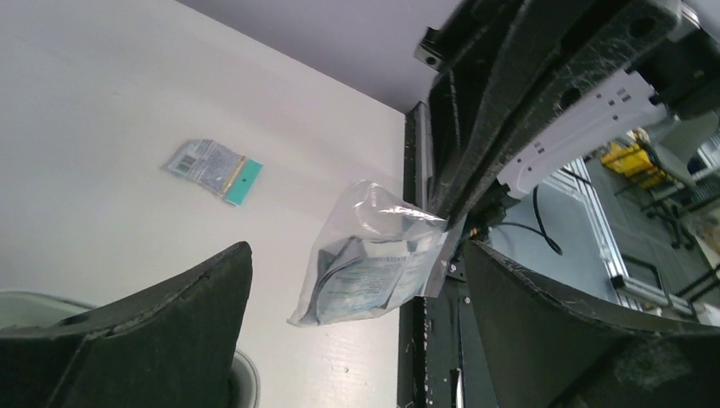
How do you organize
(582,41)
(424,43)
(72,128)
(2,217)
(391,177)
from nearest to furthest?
(582,41) < (424,43) < (2,217) < (72,128) < (391,177)

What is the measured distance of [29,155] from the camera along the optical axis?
38.5 centimetres

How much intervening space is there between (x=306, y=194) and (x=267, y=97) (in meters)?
0.188

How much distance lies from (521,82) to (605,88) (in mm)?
358

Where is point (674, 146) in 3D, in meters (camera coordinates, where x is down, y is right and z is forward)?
(-0.562, 2.904, 3.377)

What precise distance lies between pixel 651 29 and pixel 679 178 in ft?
12.722

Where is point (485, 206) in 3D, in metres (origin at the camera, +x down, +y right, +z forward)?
(-0.001, 0.172, 0.516)

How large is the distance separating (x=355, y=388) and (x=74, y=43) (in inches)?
22.39

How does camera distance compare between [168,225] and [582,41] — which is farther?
[168,225]

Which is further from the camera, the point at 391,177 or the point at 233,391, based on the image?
the point at 391,177

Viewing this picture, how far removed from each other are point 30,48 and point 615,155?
411.8cm

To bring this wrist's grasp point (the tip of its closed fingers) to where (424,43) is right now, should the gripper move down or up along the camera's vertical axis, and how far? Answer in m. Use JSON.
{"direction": "up", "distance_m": 0.106}

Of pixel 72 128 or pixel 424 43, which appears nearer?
pixel 424 43

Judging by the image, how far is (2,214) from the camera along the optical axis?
1.142 feet

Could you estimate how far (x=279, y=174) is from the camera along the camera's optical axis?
1.735 feet

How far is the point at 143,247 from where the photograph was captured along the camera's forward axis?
0.392 meters

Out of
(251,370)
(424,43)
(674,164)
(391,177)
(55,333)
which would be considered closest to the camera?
(55,333)

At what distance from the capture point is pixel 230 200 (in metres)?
0.465

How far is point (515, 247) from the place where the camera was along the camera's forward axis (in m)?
0.701

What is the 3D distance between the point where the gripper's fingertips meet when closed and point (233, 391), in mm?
248

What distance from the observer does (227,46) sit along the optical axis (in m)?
0.617

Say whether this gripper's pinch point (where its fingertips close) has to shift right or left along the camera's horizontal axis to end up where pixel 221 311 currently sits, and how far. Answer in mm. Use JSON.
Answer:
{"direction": "left", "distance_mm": 43}

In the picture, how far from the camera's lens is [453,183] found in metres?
0.171

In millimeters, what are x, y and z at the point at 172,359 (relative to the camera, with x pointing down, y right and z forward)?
(36, -45, 86)

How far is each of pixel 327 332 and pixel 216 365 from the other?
1.133ft

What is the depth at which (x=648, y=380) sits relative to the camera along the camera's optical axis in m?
0.056

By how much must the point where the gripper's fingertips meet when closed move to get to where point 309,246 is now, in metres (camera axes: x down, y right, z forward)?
(0.035, -0.070, 0.342)
